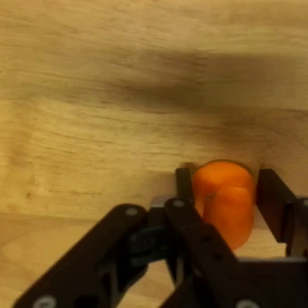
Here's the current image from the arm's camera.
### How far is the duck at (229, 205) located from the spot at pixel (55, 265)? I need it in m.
About 0.09 meters, straight-line.

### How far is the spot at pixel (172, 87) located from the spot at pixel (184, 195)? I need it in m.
About 0.07 meters, straight-line.

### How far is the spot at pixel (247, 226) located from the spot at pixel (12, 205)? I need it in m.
About 0.14 meters, straight-line.

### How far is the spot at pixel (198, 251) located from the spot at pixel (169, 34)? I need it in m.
About 0.12 meters, straight-line.

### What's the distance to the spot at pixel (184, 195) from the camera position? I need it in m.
Its depth is about 0.13 meters.

